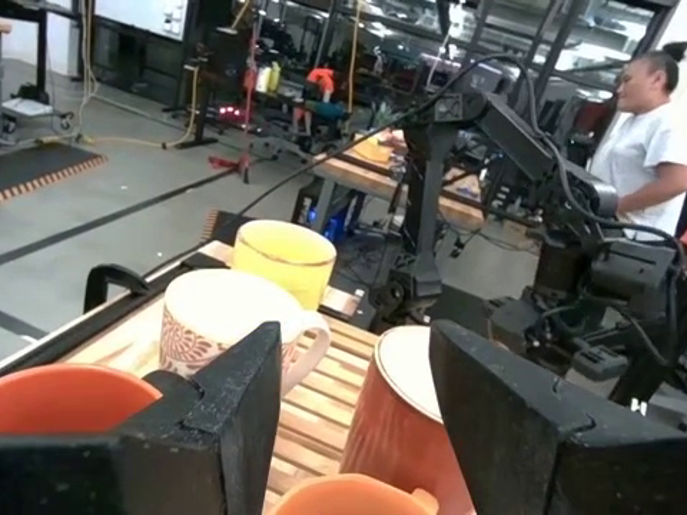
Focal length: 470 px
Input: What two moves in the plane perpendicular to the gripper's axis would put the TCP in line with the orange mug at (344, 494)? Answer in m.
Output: 0.002 m right, 0.107 m down
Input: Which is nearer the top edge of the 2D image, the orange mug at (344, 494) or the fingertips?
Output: the fingertips
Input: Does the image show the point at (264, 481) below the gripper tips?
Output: yes
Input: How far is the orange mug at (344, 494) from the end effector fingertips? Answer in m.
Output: 0.120 m
